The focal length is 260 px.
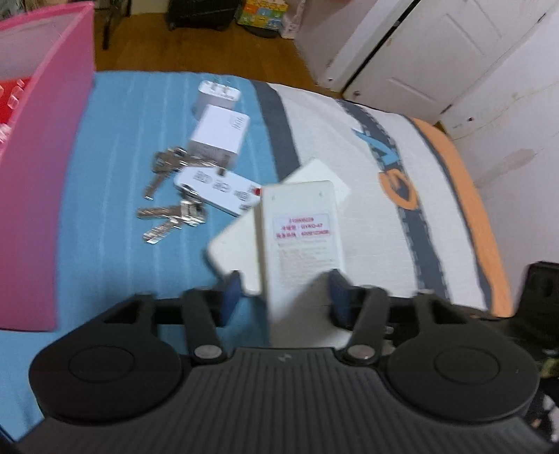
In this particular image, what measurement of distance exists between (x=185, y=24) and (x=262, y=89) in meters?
1.171

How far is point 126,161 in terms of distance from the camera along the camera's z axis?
0.213 m

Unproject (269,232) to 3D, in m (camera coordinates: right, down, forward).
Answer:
(-0.009, 0.011, 0.173)

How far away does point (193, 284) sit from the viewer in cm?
19.3

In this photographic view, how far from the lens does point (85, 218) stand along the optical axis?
176 mm

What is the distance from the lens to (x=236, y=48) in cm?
111.4

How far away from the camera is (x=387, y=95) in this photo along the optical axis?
1.278 metres

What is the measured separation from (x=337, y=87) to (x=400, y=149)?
1.034 m

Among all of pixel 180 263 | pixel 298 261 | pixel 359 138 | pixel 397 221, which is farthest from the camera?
pixel 359 138

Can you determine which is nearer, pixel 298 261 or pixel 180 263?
pixel 298 261

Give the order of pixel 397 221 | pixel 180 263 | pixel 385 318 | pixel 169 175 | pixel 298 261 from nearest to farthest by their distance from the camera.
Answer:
pixel 385 318, pixel 298 261, pixel 180 263, pixel 169 175, pixel 397 221

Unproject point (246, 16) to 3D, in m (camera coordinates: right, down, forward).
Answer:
(-0.212, -1.145, 1.172)

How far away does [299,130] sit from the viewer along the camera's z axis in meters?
0.316

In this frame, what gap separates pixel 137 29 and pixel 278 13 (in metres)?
0.812

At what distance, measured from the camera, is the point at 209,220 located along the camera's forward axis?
0.222m

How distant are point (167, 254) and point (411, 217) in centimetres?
29.4

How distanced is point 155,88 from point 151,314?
293 millimetres

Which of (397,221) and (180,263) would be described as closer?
(180,263)

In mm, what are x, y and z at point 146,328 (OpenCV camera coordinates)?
(-41, 34, 65)

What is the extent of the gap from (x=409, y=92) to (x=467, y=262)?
129.4cm

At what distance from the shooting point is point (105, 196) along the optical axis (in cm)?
19.2

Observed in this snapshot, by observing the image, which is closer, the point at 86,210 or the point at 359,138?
the point at 86,210

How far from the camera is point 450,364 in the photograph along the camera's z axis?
4.8 centimetres
